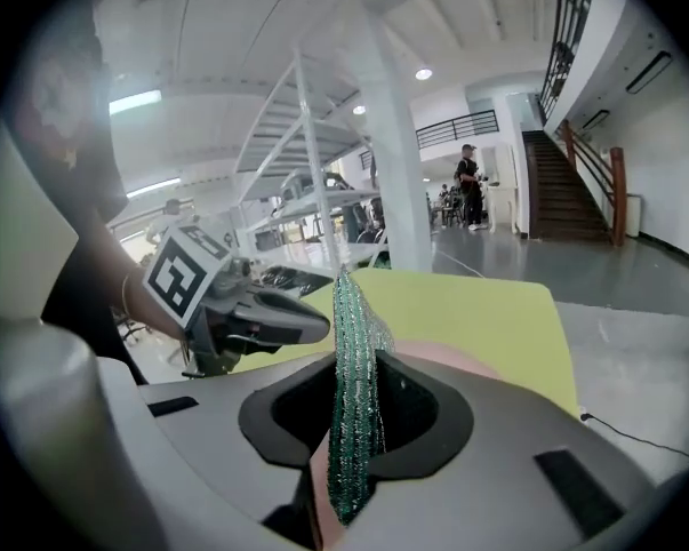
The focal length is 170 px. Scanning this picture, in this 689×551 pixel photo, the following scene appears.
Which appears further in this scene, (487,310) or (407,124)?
(407,124)

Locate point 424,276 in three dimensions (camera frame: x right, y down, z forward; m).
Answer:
(0.240, 0.003, 0.487)

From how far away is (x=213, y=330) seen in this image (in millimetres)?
136

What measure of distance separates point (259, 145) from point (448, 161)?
5.365 metres

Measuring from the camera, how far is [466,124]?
342.9 centimetres

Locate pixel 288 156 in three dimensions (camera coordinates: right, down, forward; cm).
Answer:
(-43.2, -88.6, 110.9)

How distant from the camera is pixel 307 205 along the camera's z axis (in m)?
0.938

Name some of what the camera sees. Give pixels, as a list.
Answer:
- green mesh scrubber (353,390)

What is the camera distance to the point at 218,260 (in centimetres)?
13.9

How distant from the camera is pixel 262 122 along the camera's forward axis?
3.603ft

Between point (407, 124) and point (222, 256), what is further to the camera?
point (407, 124)

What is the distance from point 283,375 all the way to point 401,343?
208 millimetres

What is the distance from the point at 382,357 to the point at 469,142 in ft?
21.925

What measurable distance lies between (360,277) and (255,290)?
0.439 meters

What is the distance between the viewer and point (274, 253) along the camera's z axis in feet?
7.198

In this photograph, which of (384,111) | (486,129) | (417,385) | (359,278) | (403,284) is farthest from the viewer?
(486,129)

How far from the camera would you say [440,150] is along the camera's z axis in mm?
4394

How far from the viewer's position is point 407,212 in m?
0.962
